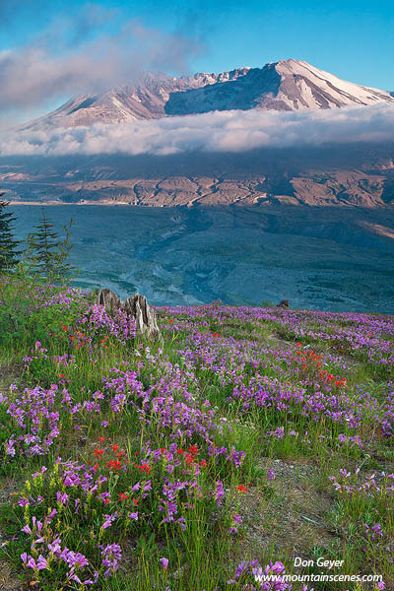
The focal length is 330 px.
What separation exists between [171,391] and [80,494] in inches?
76.9

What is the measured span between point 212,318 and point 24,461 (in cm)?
1091

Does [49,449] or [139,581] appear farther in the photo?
[49,449]

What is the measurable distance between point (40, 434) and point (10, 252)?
108ft

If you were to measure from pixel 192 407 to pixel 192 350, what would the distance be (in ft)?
11.0

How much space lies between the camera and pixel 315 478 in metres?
4.02

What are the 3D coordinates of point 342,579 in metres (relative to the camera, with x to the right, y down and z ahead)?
(1.13, 2.22, 2.60)

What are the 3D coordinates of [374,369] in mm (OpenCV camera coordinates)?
(4974, 2081, 9336)

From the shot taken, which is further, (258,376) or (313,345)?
(313,345)

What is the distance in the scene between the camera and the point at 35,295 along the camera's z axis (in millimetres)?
8227

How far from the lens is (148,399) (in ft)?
14.6

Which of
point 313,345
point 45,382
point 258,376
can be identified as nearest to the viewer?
point 45,382

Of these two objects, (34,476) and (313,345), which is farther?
(313,345)

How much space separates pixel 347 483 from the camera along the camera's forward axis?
3.86 metres

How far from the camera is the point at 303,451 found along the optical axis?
4660mm

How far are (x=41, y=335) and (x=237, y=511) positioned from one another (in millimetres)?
4996

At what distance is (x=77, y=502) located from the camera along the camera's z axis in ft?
9.23

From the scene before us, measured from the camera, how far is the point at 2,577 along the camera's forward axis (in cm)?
242

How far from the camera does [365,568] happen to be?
275cm

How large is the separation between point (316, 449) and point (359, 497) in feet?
3.81

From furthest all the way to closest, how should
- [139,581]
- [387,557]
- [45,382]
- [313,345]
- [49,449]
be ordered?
[313,345]
[45,382]
[49,449]
[387,557]
[139,581]

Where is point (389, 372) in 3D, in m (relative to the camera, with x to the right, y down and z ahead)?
(5.33, 2.14, 9.23)

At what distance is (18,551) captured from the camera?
2.58 m
